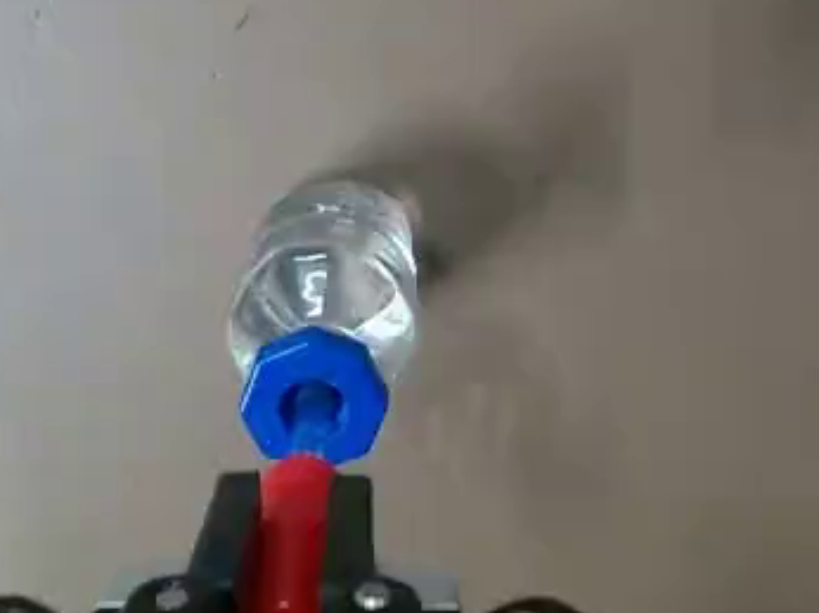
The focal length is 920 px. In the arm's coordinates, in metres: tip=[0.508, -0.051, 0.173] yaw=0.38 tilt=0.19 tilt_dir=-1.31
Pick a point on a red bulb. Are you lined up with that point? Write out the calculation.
Red bulb: at (292, 562)
Spot straight below the gripper: (319, 341)
Error right in the image ≈ 0.001 m
Error up in the image ≈ 0.009 m, after correcting for the viewing angle (in raw pixels, the point is below the landing spot)
Image right, in the arm's axes = (cos(yaw), sin(yaw)) = (cos(0.38), sin(0.38)) = (0.929, 0.371)
Image up, in the arm's axes = (-sin(yaw), cos(yaw)) = (-0.371, 0.929)
Move = error right · image right + error up · image up = 0.001 · (0.929, 0.371) + 0.009 · (-0.371, 0.929) = (-0.002, 0.009) m
Target = tip + move = (0.508, -0.051) + (-0.002, 0.009) = (0.506, -0.042) m
Distance to move = √((-0.002)² + 0.009²) = 0.009 m
Lined up (within 0.02 m)? 0.009 < 0.02, so yes
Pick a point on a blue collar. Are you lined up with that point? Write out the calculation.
Blue collar: at (311, 394)
Spot straight below the gripper: (319, 341)
Error right in the image ≈ -0.003 m
Error up in the image ≈ -0.015 m
Image right, in the arm's axes = (cos(yaw), sin(yaw)) = (cos(0.38), sin(0.38)) = (0.929, 0.371)
Image up, in the arm's axes = (-sin(yaw), cos(yaw)) = (-0.371, 0.929)
Move = error right · image right + error up · image up = -0.003 · (0.929, 0.371) + (-0.015) · (-0.371, 0.929) = (0.003, -0.015) m
Target = tip + move = (0.508, -0.051) + (0.003, -0.015) = (0.511, -0.066) m
Distance to move = √(0.003² + (-0.015)²) = 0.015 m
Lined up (within 0.02 m)? 0.015 < 0.02, so yes
